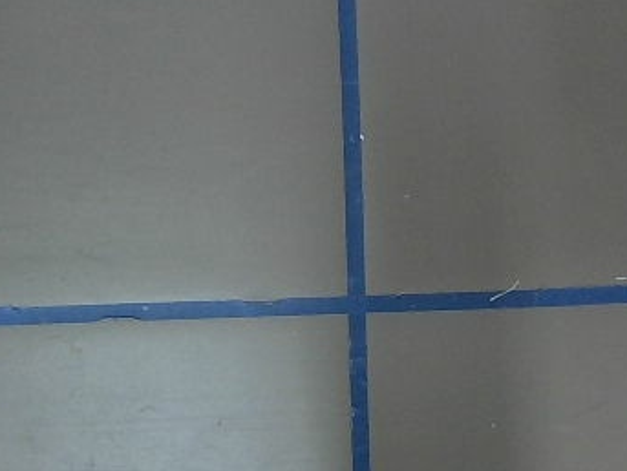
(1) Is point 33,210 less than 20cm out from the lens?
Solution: nope
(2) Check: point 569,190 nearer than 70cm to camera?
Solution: yep
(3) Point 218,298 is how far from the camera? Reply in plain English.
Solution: I'd say 47.0cm.
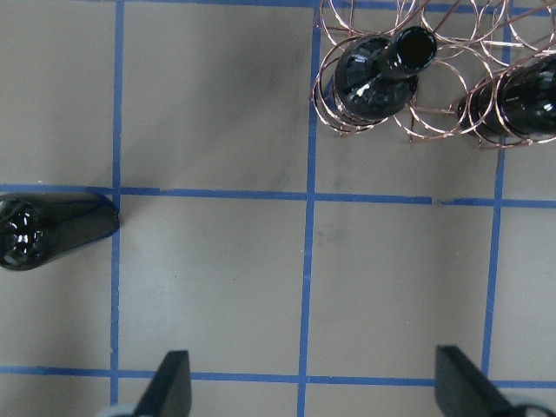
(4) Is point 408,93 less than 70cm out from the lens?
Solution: yep
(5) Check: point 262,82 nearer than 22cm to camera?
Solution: nope
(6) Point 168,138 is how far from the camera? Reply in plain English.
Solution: I'd say 50.2cm.
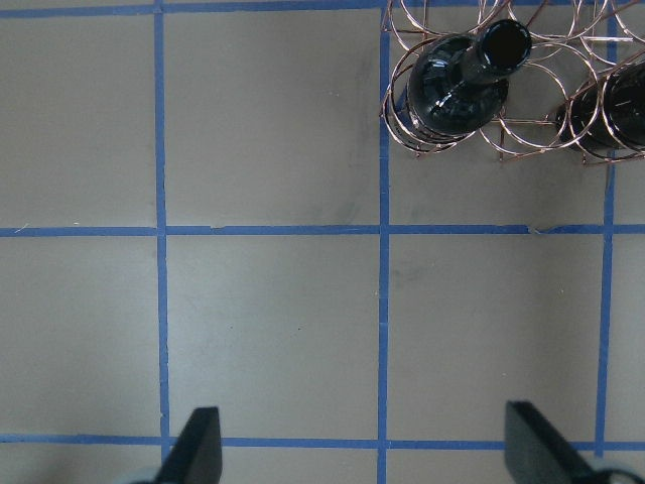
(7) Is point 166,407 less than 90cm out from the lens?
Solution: yep
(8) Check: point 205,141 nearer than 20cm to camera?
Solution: nope
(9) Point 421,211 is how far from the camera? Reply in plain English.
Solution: I'd say 50.1cm.
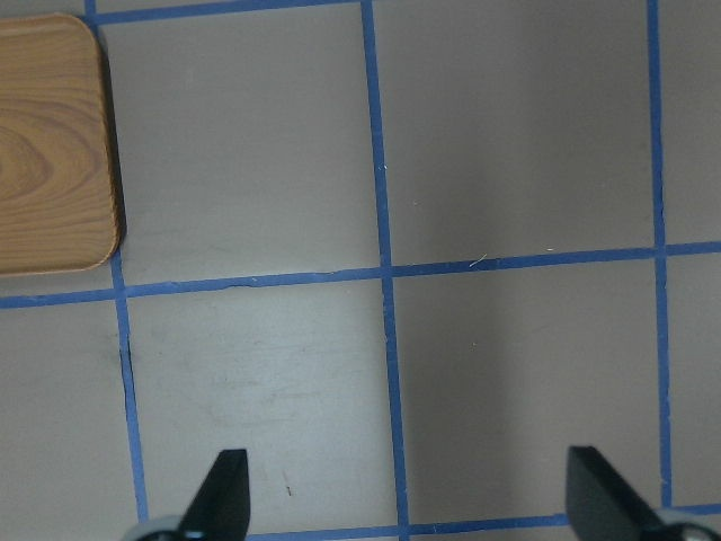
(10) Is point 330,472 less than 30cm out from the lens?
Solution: nope
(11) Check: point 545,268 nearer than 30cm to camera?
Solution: nope
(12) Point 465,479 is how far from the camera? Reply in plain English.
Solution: I'd say 47.8cm.
